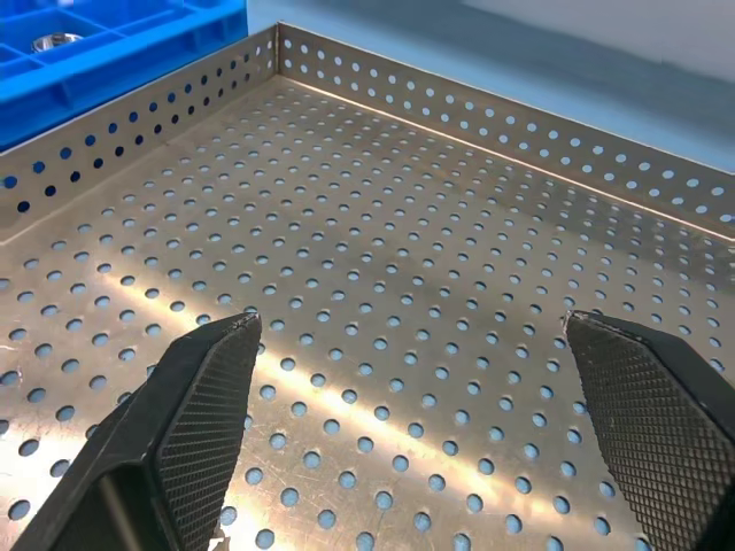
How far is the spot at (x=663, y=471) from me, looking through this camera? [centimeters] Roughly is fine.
It's 7 cm away.
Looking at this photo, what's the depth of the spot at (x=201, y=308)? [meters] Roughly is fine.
Its depth is about 0.22 m.
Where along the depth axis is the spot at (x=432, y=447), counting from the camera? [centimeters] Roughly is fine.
The camera is 19 cm from the spot at (x=432, y=447).
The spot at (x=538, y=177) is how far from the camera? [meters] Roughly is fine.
Roughly 0.33 m from the viewpoint.
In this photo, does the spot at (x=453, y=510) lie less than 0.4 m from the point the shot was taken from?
yes
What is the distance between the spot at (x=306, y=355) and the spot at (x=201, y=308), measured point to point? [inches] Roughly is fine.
That's roughly 2 in.
